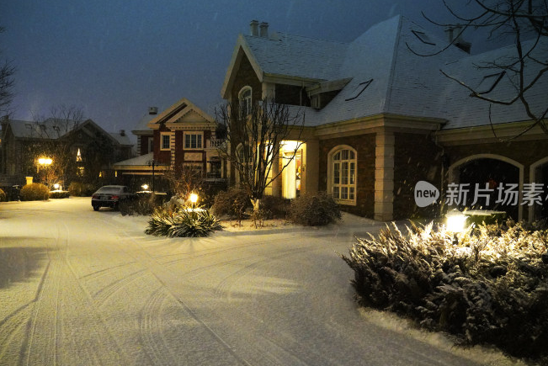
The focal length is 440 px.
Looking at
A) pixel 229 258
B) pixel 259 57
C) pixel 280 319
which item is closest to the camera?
pixel 280 319

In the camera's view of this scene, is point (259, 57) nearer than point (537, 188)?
No

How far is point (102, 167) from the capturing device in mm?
44365

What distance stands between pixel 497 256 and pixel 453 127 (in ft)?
41.1

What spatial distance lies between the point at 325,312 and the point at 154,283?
2956mm

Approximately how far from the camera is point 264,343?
4.66 meters

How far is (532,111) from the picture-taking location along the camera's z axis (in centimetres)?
1446

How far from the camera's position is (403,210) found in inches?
682

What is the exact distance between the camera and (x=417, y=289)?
5283 mm

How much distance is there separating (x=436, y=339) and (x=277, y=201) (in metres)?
12.8

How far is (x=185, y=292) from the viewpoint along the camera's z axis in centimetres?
665

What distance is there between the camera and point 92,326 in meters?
5.08

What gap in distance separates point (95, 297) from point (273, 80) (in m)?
16.3

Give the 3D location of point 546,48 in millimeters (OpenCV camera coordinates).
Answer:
(9826, -4849, 16288)

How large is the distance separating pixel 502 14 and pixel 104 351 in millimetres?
5080

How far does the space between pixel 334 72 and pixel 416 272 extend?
61.7 feet

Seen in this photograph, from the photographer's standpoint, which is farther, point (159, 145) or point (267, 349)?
point (159, 145)

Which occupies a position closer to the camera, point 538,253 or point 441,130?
point 538,253

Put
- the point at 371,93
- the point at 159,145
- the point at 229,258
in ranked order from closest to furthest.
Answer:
1. the point at 229,258
2. the point at 371,93
3. the point at 159,145

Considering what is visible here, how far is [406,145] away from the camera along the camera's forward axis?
17093mm

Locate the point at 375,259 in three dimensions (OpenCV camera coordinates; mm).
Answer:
(1396, 1053, 6079)

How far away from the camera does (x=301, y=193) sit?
18.6m

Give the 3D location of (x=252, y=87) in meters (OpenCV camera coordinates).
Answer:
(-1.06, -4.77, 22.31)
